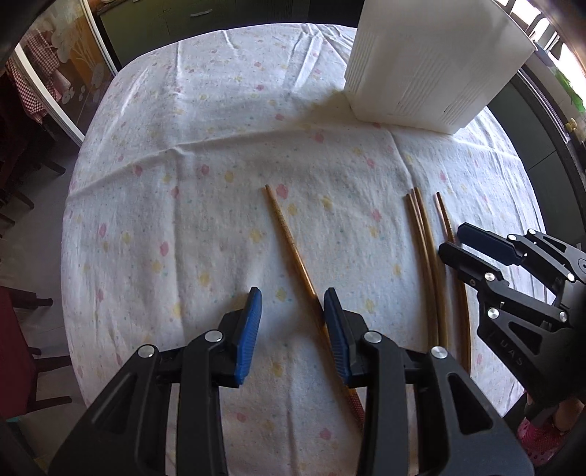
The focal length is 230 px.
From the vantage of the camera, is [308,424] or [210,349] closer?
[210,349]

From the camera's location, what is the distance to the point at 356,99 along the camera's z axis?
0.154 m

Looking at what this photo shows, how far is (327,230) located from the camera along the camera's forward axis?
5.62 inches

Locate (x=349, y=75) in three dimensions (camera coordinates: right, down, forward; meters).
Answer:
(0.050, -0.143, 0.152)

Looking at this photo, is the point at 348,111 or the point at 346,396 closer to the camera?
the point at 346,396

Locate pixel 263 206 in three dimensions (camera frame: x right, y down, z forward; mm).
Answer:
(-18, -21, 144)

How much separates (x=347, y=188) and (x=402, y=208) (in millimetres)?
44

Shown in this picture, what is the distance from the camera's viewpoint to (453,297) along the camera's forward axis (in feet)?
0.448

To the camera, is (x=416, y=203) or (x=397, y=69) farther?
(x=416, y=203)

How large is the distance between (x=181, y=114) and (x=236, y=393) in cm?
22.2

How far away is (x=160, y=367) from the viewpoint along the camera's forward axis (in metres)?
0.060

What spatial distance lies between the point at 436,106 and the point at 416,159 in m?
0.056

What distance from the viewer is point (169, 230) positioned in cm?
13.5

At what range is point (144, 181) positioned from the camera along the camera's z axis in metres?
0.142

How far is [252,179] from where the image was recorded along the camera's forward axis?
0.486 ft

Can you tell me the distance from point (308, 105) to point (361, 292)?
6.19 inches

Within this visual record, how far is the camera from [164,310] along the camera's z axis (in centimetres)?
12.1

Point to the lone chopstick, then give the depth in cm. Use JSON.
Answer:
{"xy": [289, 245], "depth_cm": 13.8}
